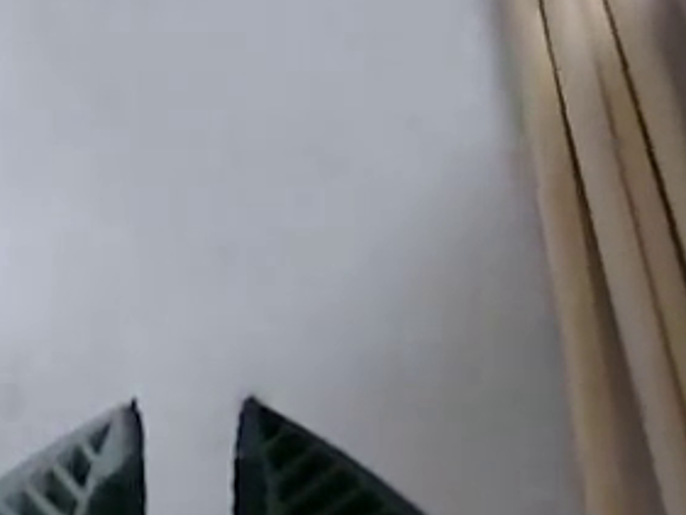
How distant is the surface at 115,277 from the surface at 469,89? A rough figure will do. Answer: 0.06 m.
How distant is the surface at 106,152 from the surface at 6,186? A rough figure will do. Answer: 0.02 m.
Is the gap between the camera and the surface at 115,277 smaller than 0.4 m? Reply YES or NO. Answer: YES.
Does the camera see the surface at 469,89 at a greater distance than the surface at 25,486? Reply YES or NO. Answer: YES.
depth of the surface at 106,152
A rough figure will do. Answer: 0.18 m.
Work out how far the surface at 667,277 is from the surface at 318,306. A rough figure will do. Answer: 0.05 m.
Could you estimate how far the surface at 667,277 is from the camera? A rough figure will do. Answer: 0.17 m.
